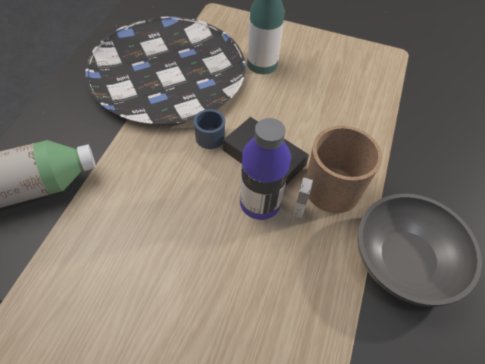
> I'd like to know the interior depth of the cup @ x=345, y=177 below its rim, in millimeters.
75
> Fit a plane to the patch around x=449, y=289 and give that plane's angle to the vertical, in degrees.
51
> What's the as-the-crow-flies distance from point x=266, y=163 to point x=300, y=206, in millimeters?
94
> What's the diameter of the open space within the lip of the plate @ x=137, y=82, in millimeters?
232
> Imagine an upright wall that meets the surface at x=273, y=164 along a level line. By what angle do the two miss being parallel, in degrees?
26
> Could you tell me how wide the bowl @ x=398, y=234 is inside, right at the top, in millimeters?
124
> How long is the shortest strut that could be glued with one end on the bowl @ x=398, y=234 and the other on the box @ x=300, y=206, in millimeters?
64
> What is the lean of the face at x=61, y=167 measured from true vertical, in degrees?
32
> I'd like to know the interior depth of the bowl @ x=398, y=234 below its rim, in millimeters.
30
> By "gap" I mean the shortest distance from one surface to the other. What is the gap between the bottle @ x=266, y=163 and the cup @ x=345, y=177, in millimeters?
31
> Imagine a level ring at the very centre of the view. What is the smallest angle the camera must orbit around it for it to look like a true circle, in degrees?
34
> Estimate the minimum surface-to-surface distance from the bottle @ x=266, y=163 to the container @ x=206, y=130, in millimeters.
75
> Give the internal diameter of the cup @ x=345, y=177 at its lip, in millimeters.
70
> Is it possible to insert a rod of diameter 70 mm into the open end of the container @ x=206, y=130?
No
